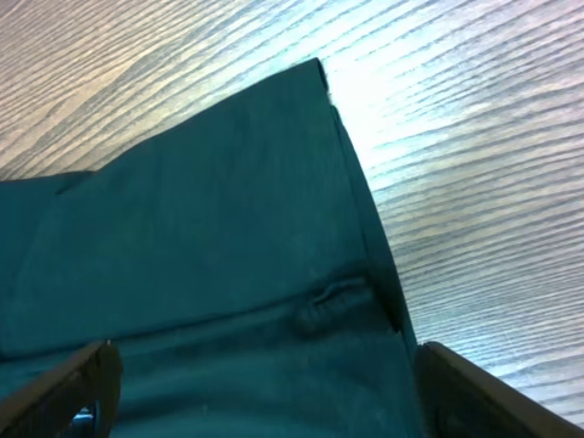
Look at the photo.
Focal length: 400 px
Along where the gripper points, the separation between its tips and the fabric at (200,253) is 19.0 cm.
The left-right offset of the fabric with respect to the end effector is 5.1 cm left.
